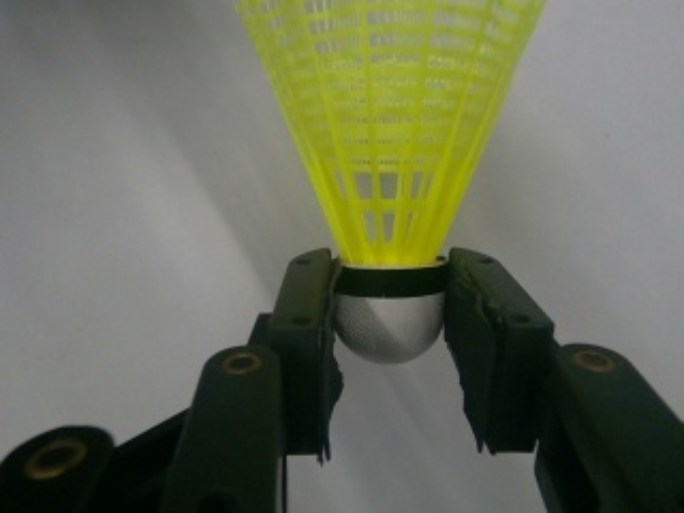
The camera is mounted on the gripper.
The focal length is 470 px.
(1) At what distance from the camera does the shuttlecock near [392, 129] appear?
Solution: The depth is 2.9 inches.
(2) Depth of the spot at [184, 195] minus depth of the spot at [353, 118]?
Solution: Estimated 3.4 inches.
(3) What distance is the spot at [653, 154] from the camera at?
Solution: Estimated at 6.1 inches.
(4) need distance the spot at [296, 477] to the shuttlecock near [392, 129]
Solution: approx 4.4 inches
